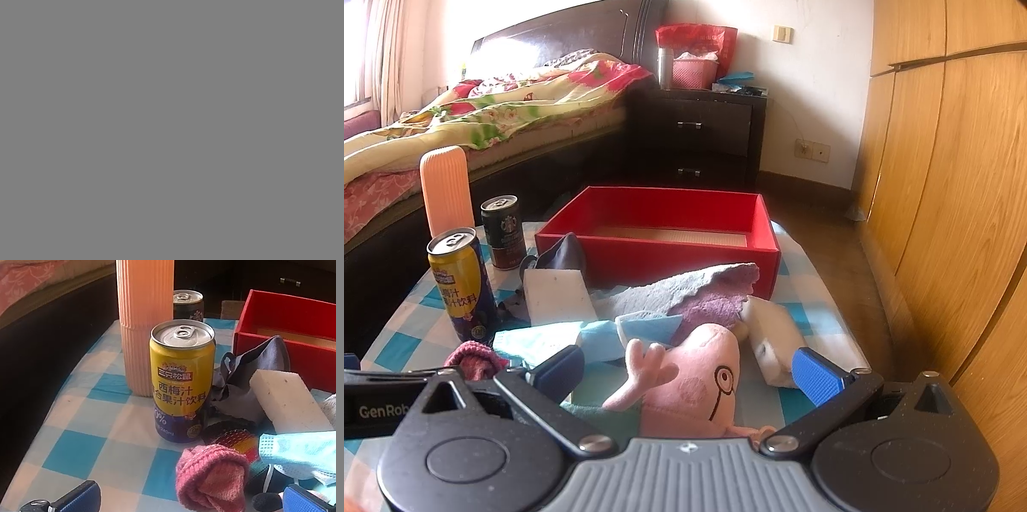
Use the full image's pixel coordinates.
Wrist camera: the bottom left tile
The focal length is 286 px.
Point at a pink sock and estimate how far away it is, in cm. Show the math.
Position in the image: (214, 481)
Opposite edges: (175, 479), (245, 486)
Size in pixels = √((245 − 175)² + (486 − 479)²) = 70 px
Actual size ≈ 5.4 cm
Depth = focal length × actual size ÷ size in pixels = 286 × 5.4 ÷ 70 = 22.1 cm
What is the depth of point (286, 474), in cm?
21.5
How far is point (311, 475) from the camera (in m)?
0.196
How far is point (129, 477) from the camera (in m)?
0.255
